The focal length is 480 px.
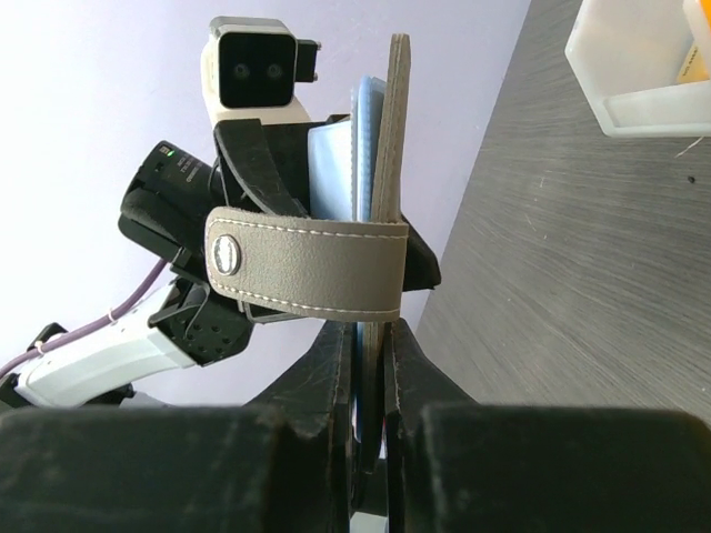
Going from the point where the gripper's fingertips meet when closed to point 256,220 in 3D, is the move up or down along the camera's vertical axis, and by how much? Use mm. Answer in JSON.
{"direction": "up", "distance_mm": 28}

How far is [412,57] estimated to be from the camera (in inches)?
28.20

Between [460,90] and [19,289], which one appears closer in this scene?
[460,90]

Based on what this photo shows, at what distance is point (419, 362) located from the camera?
99mm

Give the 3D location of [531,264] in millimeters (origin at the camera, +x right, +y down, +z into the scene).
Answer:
(164, -1, 439)

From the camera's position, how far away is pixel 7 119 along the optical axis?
72.0 centimetres

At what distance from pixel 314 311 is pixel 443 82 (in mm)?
696

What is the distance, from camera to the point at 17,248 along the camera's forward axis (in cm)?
76.9

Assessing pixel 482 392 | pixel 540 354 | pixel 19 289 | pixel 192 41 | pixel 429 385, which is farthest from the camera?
pixel 19 289

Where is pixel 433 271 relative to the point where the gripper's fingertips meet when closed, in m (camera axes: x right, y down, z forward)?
(0.027, -0.015, 0.048)

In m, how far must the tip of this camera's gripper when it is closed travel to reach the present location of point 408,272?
0.06

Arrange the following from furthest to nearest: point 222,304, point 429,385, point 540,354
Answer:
point 540,354 > point 222,304 > point 429,385

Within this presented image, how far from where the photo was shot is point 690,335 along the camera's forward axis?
24.2 cm

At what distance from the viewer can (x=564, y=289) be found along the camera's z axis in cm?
37.2

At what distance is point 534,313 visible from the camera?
16.11 inches

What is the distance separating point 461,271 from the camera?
624 millimetres

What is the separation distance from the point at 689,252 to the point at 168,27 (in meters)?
0.71

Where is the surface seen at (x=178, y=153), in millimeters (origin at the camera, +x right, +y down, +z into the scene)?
(-114, -73, 316)

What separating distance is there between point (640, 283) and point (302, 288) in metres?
0.26

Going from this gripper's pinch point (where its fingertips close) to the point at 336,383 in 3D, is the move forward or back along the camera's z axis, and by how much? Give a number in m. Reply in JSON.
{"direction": "back", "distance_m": 0.061}

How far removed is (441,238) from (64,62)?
0.61 m

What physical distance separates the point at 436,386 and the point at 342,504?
30mm

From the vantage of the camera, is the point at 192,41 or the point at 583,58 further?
the point at 192,41

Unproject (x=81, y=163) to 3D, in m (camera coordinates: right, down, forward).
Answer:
(-0.410, -0.154, 0.740)

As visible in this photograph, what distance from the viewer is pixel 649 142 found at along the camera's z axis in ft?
1.04

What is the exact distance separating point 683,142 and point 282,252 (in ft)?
0.95
